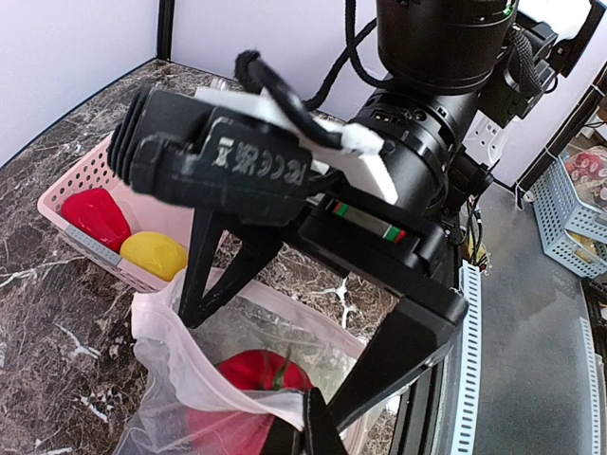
the point at (362, 333) → the grey floor @ (531, 313) length (m): 0.366
the point at (289, 61) → the point at (335, 38) length (m): 0.125
the point at (132, 62) → the point at (462, 199) length (m): 0.799
the point at (303, 60) → the point at (357, 104) length (m): 0.165
the grey floor @ (531, 313) depth estimate (m): 0.480
the point at (303, 60) camera range (m): 0.680
extra camera distance the point at (357, 104) compared to the point at (362, 333) (m): 0.333
